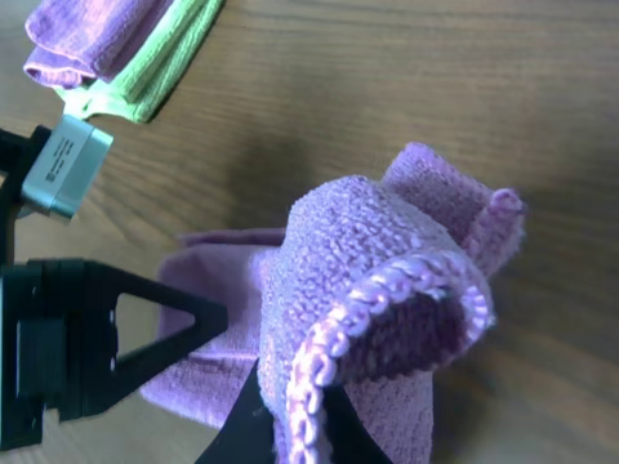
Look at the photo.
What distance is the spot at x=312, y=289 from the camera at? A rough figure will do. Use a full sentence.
The range from the camera to the spot at x=312, y=289 is 8 centimetres.
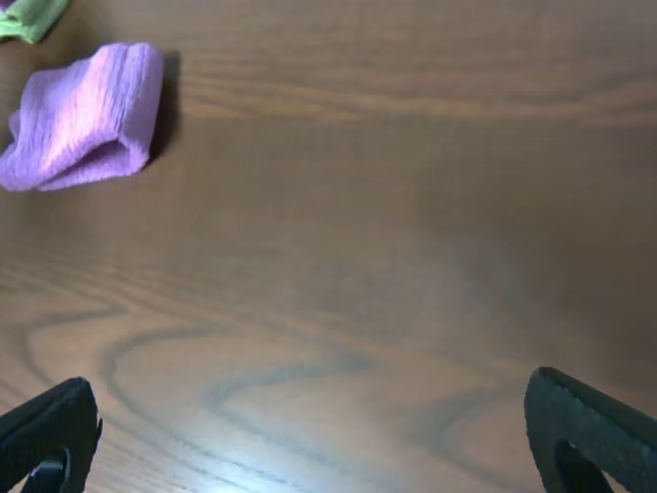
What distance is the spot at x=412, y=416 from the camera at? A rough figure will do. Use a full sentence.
The range from the camera to the spot at x=412, y=416 is 26 centimetres.
